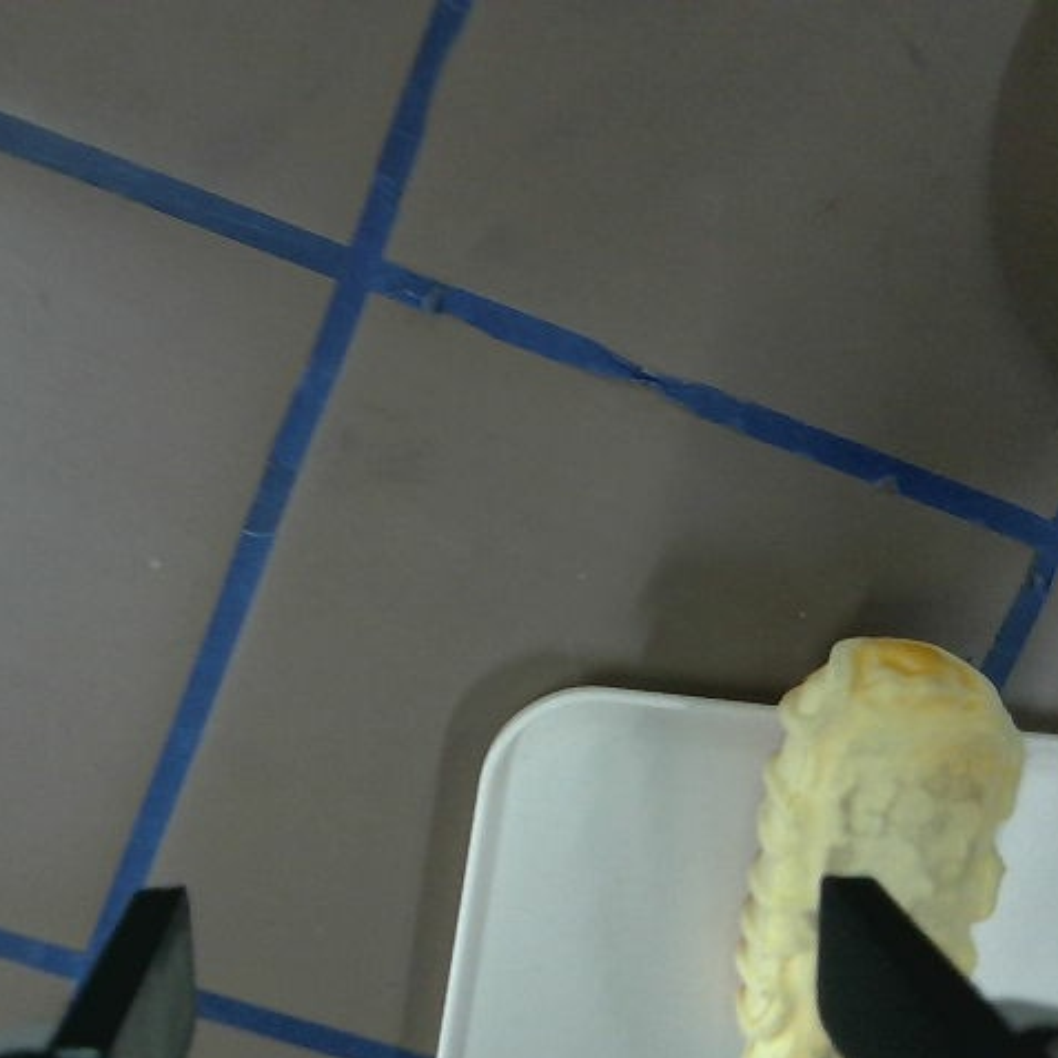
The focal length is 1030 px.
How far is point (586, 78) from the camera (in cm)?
29.2
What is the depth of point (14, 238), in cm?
29.1
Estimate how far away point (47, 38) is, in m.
0.282
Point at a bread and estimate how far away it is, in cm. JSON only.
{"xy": [892, 775], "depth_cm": 28.1}
